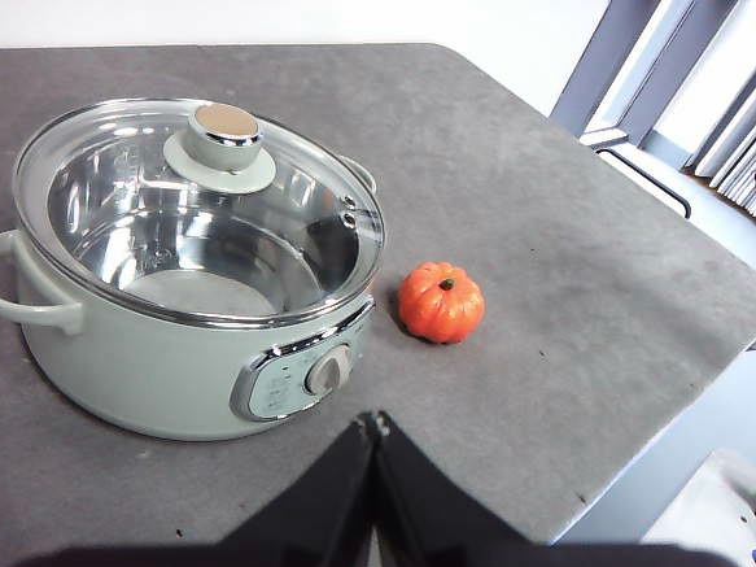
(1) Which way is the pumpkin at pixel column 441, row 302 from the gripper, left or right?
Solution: Going by the photo, right.
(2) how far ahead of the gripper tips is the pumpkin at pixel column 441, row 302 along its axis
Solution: Around 40.2 centimeters forward.
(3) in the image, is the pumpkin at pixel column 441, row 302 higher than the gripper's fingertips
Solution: Yes.
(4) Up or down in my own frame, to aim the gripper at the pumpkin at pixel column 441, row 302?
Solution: Shift down.
